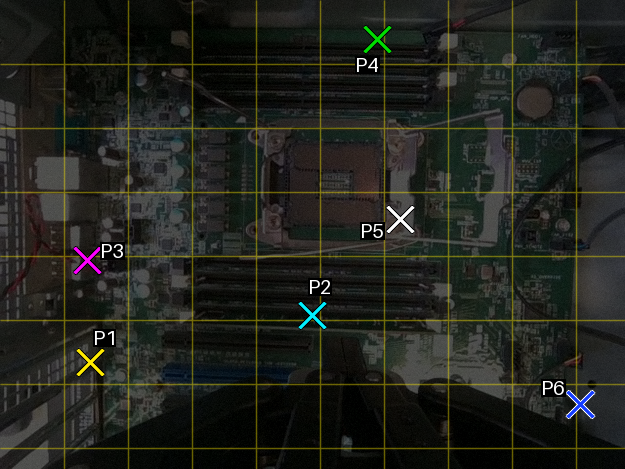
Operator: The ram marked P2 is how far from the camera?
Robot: About 9.0 in.
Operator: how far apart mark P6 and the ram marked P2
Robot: About 7.1 in.
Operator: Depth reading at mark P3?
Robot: About 9.0 in.
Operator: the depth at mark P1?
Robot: About 9.0 in.
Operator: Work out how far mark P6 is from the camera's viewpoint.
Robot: About 9.5 in.
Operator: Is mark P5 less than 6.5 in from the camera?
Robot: Nope.
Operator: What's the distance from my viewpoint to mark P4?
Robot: About 8.6 in.
